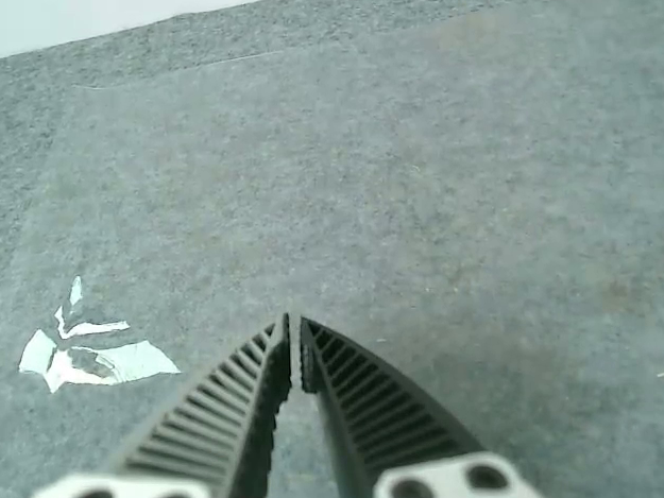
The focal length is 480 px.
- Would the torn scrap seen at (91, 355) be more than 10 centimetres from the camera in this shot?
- Yes
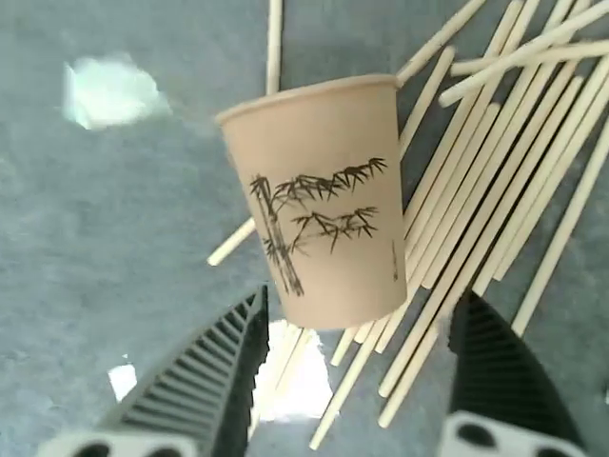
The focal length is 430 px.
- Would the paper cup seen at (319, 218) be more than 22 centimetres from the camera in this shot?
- No
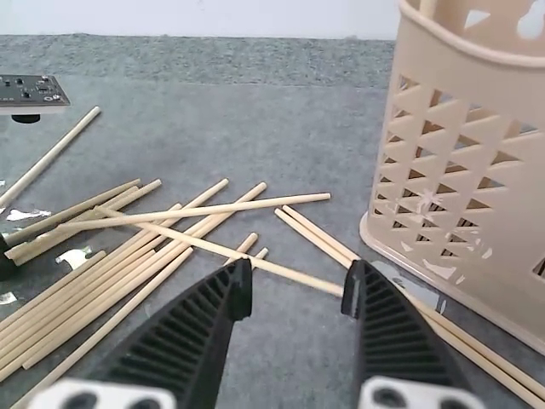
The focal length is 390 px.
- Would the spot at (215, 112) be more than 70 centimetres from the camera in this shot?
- No
